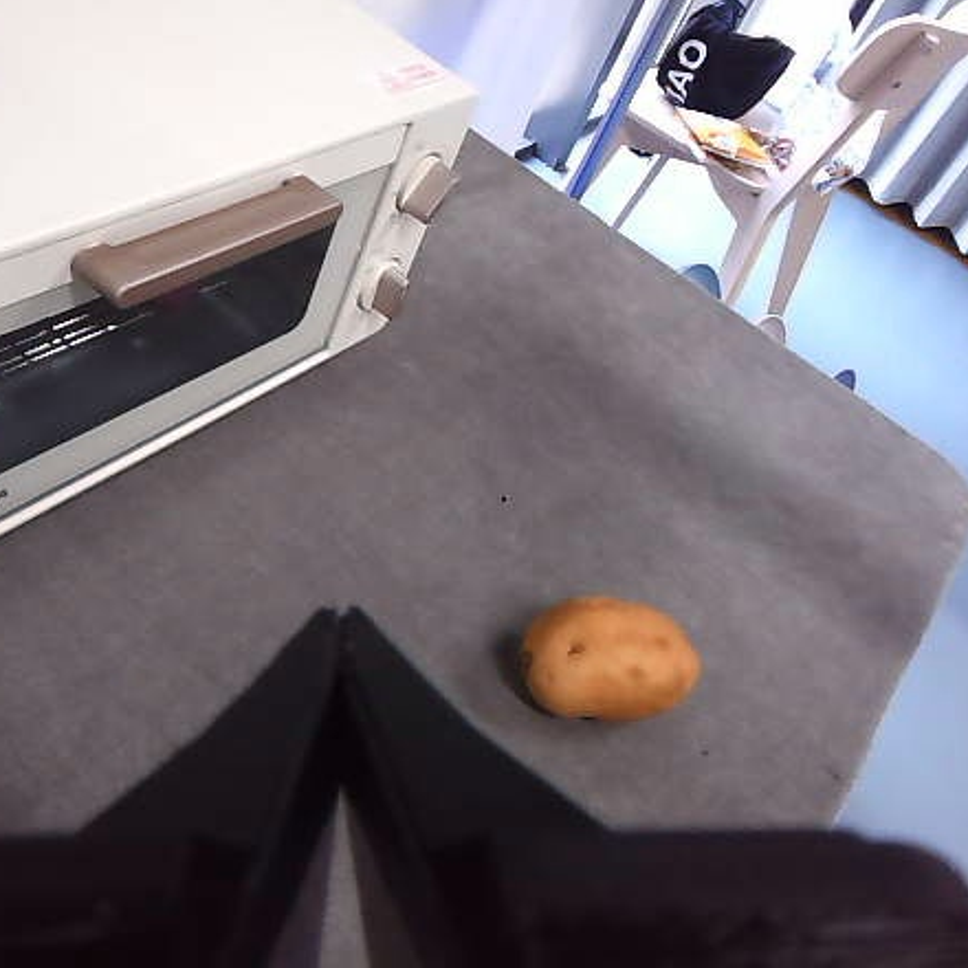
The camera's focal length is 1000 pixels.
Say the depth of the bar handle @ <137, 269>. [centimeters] Looks like 38.8 cm.
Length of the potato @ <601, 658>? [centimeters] I'd guess 9.1 cm.
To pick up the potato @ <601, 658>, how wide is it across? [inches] I'd put it at 2.4 in.
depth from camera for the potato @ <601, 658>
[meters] The depth is 0.503 m.
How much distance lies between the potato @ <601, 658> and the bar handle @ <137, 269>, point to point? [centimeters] It's about 29.8 cm.
